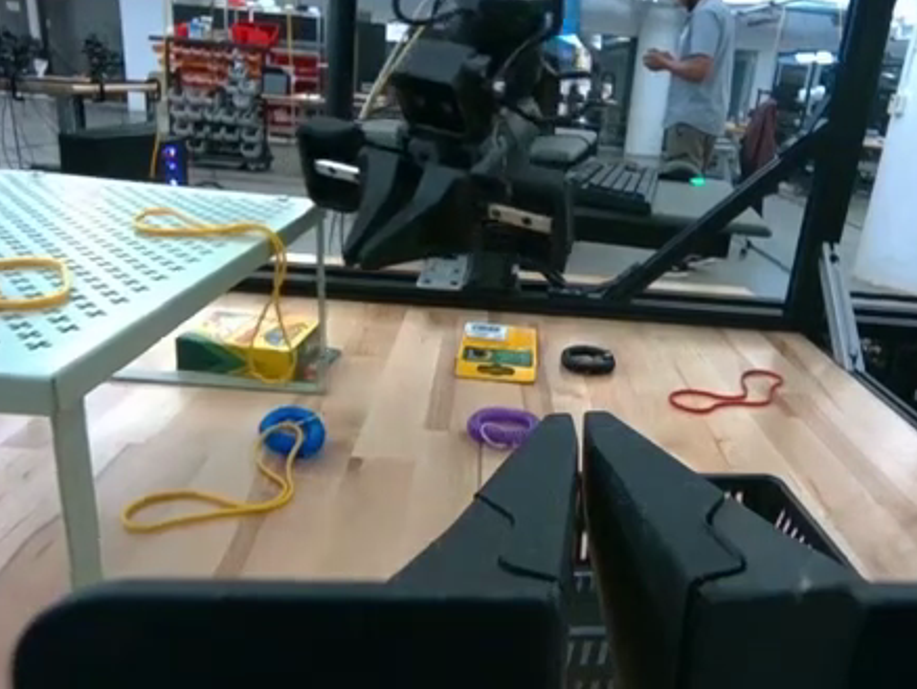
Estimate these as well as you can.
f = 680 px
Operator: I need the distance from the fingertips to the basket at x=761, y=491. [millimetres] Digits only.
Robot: 295
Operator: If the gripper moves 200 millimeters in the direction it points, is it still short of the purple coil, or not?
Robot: Yep
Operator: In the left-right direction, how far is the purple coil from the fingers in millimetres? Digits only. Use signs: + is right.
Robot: -25
